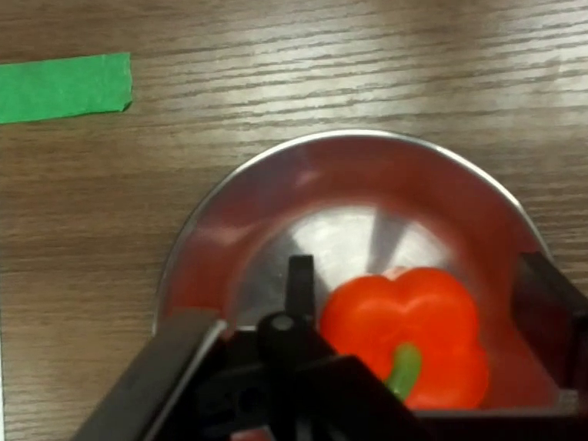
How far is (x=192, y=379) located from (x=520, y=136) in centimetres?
16.0

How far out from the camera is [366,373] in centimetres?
9.7

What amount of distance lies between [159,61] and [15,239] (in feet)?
0.30

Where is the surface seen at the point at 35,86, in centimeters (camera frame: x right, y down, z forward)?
(-10.6, -5.5, 23.7)

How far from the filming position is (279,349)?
0.373 feet

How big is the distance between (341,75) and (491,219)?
0.264 feet

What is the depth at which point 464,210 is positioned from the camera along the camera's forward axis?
19.6cm

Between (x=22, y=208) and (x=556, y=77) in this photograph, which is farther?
(x=22, y=208)

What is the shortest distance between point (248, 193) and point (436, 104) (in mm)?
80

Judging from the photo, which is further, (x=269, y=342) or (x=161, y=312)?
(x=161, y=312)

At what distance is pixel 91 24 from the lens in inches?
9.28

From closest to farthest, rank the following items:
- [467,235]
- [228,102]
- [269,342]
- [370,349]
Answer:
[269,342]
[370,349]
[467,235]
[228,102]

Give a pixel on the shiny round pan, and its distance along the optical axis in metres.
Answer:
(352, 169), 0.205 metres

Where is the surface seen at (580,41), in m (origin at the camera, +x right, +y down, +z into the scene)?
(0.108, -0.067, 0.208)

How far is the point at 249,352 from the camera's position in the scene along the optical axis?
0.12m

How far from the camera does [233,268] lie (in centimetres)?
21.6

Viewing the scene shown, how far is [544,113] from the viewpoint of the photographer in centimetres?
20.9

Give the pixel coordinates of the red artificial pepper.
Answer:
(435,310)

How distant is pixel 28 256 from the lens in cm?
23.4
